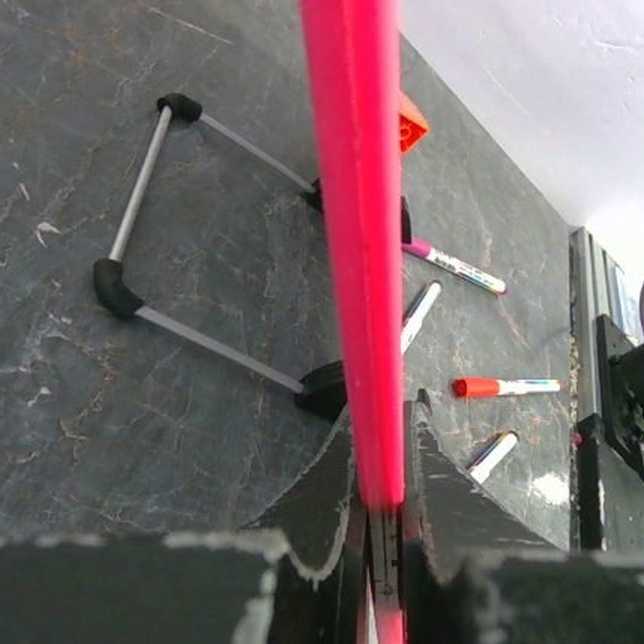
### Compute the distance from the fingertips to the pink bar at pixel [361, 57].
Approximately 0.106 m.

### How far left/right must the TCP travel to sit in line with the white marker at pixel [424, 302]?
0.021 m to the right.

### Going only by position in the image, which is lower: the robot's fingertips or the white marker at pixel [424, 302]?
The robot's fingertips.

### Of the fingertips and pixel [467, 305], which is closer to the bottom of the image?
The fingertips.

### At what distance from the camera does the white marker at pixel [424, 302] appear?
Approximately 0.422 m.

